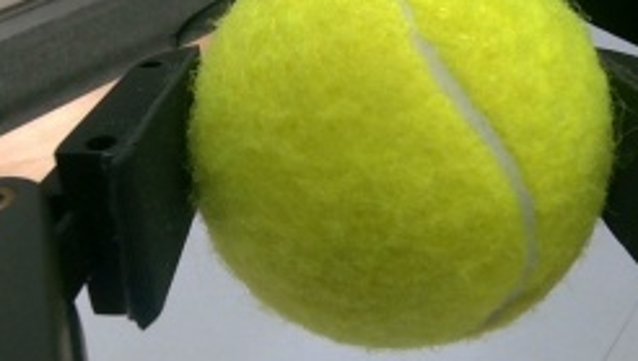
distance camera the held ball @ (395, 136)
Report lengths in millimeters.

74

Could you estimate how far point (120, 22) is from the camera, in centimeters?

163.3

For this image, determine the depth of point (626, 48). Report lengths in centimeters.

49.5

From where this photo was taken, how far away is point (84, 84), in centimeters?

144.3

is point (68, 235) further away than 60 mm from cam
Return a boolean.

True

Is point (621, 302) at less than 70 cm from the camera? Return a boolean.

True

